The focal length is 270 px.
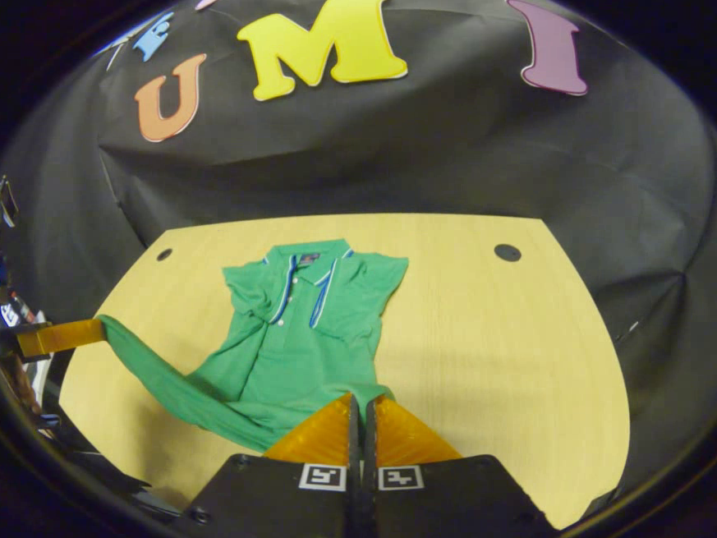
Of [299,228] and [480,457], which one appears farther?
[299,228]

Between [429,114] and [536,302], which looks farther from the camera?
[429,114]

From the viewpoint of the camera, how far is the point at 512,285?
387 millimetres

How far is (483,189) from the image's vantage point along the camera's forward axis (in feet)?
1.71

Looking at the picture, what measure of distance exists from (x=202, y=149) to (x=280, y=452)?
2.523 ft

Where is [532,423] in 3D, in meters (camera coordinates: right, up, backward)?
(0.204, -0.202, -0.205)

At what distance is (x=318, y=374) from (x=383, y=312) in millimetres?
140

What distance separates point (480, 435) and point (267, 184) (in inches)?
28.61

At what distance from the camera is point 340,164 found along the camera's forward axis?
21.93 inches

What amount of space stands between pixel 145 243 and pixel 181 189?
15.75 inches

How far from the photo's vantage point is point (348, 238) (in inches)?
21.49

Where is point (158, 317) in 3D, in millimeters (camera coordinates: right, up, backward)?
(-407, -103, -410)

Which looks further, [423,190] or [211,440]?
[423,190]

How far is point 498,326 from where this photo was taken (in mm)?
329

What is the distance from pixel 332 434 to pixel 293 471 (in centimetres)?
3.5

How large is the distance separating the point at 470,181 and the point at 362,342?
1.470 ft

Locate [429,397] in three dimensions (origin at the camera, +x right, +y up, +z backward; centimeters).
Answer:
(8.2, -16.8, -26.5)

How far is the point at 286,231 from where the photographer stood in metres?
0.60

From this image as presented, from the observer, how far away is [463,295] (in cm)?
38.5

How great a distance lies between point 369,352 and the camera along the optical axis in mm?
322

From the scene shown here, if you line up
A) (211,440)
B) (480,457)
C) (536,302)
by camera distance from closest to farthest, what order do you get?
(480,457), (211,440), (536,302)

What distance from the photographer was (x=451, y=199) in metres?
0.56

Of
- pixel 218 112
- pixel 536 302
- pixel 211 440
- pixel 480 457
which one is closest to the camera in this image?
pixel 480 457
